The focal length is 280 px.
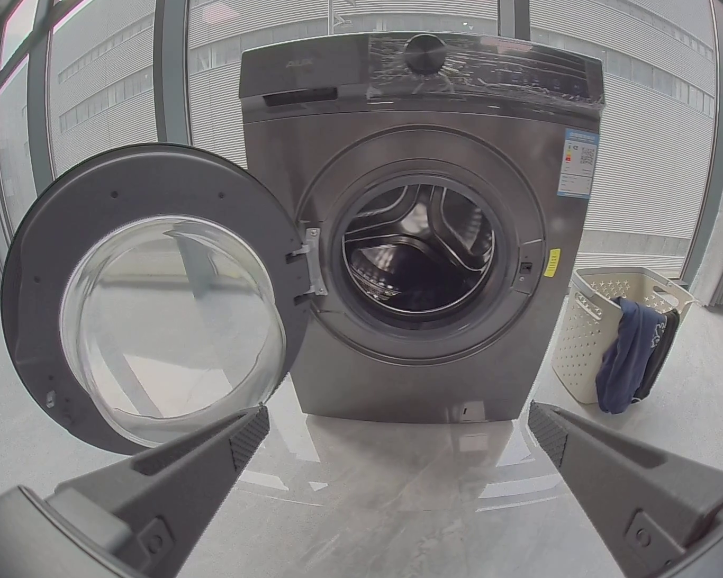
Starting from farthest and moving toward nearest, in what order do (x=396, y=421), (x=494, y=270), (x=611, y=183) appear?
(x=611, y=183) → (x=396, y=421) → (x=494, y=270)

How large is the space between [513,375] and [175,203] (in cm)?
69.0

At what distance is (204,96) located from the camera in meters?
1.038

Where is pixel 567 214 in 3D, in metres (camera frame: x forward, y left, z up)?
(0.371, -0.340, 0.122)

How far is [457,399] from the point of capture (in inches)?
24.06

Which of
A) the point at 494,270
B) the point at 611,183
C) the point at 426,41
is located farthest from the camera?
the point at 611,183

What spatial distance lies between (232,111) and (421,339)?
1268mm

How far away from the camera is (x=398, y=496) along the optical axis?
527 mm

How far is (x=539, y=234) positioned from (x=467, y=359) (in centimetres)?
29.4

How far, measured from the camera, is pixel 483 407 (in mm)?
619

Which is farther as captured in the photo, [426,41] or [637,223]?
[637,223]

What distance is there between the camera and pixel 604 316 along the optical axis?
0.530m

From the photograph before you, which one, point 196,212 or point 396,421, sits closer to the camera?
point 196,212

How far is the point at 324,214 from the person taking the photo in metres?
0.454

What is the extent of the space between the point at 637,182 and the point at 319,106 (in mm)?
1593

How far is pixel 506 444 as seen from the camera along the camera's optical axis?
0.595 meters

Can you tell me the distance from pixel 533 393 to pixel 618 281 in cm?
48.0

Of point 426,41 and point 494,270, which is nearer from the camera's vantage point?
point 426,41

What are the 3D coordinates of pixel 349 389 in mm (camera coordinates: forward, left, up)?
(643, 31, -240)

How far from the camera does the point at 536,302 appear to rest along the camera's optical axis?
458 millimetres

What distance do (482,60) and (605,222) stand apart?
4.347 feet

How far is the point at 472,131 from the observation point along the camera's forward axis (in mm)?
342

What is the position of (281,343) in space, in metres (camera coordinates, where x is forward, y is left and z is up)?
(0.356, 0.105, -0.072)
